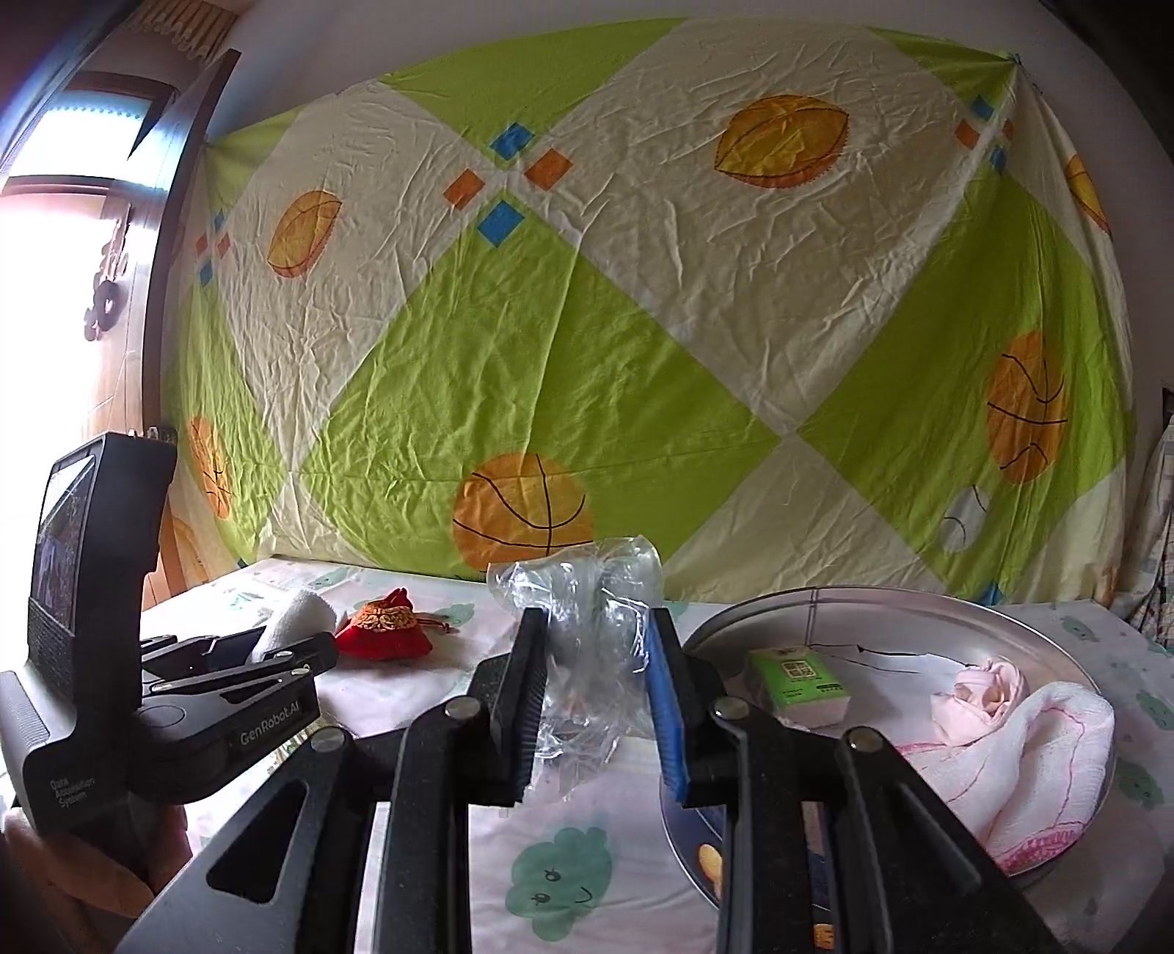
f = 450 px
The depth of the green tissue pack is 24cm.
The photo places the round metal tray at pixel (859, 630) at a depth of 30cm.
